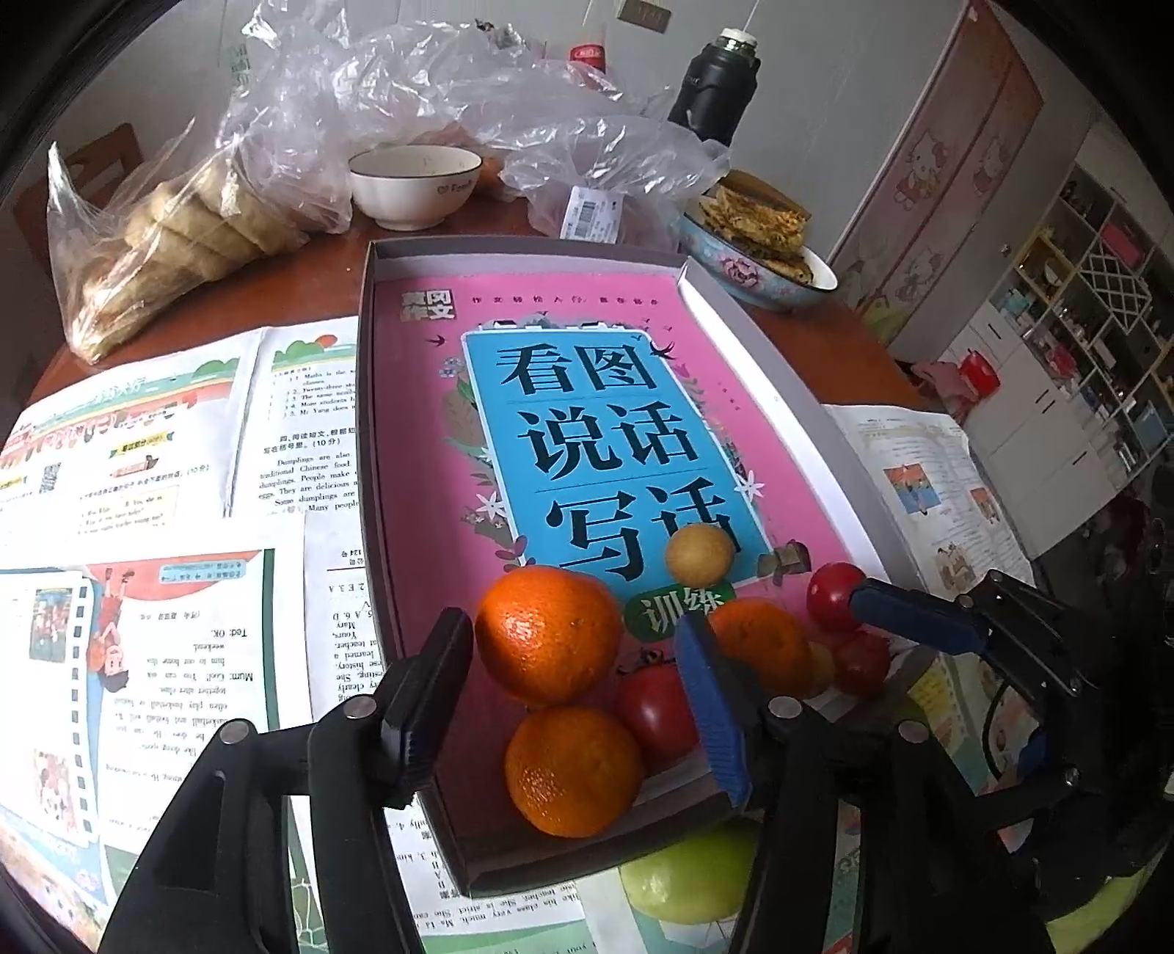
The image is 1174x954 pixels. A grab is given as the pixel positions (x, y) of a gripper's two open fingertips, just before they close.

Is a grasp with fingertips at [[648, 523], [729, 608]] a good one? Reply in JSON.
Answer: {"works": true}

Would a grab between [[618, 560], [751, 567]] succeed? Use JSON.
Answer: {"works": true}

